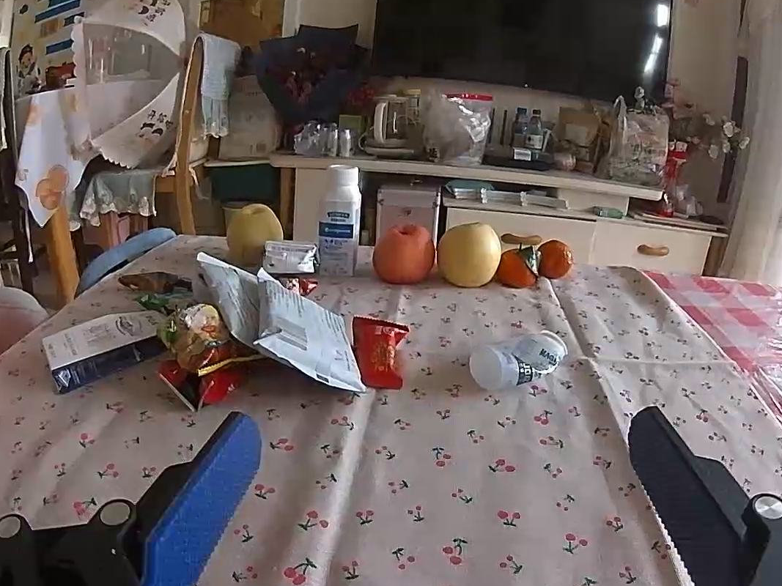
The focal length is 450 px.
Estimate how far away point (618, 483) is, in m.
0.272
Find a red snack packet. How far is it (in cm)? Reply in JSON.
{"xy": [377, 337], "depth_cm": 38.5}
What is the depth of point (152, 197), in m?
1.326
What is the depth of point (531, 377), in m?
0.363
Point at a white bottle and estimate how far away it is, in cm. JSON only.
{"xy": [341, 201], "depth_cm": 52.2}
